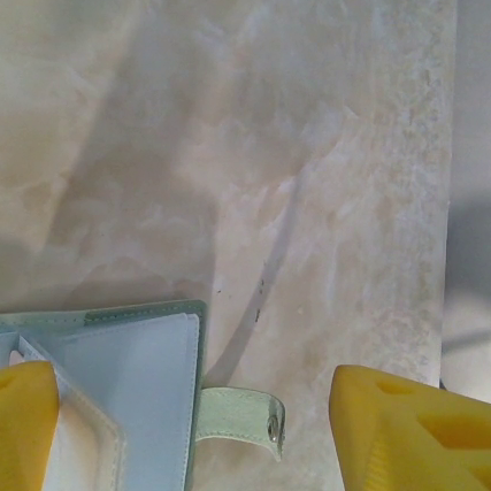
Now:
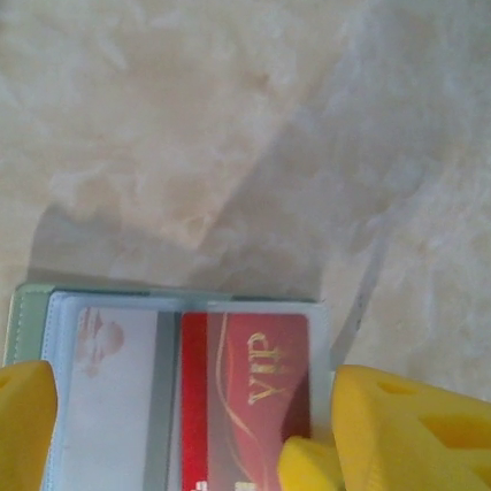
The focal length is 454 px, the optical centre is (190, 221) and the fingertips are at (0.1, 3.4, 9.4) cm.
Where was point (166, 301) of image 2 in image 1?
out of view
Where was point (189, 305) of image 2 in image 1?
[14, 340]
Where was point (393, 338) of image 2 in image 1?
[293, 325]
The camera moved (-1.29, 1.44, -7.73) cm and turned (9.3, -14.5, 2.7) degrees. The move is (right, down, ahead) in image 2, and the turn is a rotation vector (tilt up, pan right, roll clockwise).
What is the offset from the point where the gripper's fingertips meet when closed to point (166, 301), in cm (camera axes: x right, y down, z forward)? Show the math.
In image 1: out of view, so can't triangulate
Depth ≈ 19.5 cm
Right of the camera = (x - centre x) · depth / focal length = (166 - 190) · 19.5 / 454 = -1.0 cm
Down from the camera = (y - centre y) · depth / focal length = (301 - 221) · 19.5 / 454 = 3.4 cm
From the fingertips = (right, down, depth) - fingertips = (-1.0, 3.4, 19.5) - (0.1, 3.4, 9.4) = (-1.1, 0.0, 10.1) cm
Would the fingertips close on that exact spot? no
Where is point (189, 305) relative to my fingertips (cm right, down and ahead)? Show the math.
In image 1: (14, 340)
Lens distortion: small
With the camera's turn undone = (14, 340) rotated by (-9.3, 14.5, -2.7) degrees = (138, 419)
Parallax in y = 419 - 305 = 114 px
Pixels from centre = 419 - 221 = 198 px
Depth = (focal length · move down - pixels from centre · move ahead) / parallax = (454 · 1.44 - 198 · (-7.73)) / 114 = (653.76 - (-1530.54)) / 114 = 2184.3 / 114 = 19.2 cm
Right of the camera = (x - centre x) · depth / focal length = (189 - 190) · 19.2 / 454 = 0.0 cm
Down from the camera = (y - centre y) · depth / focal length = (305 - 221) · 19.2 / 454 = 3.6 cm
From the fingertips = (right, down, depth) - fingertips = (0.0, 3.6, 19.2) - (0.1, 3.4, 9.4) = (-0.1, 0.2, 9.8) cm
Would the fingertips close on that exact spot? no
